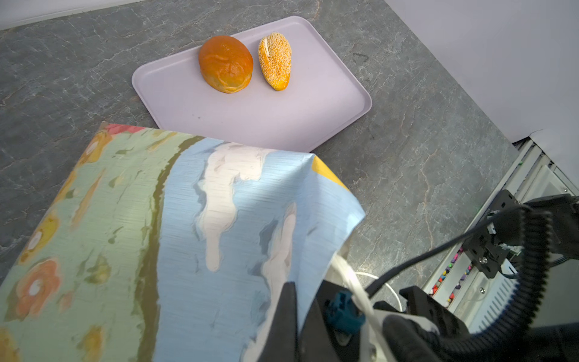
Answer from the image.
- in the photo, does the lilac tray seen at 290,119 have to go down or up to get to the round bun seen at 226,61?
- Up
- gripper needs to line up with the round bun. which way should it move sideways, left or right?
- Left
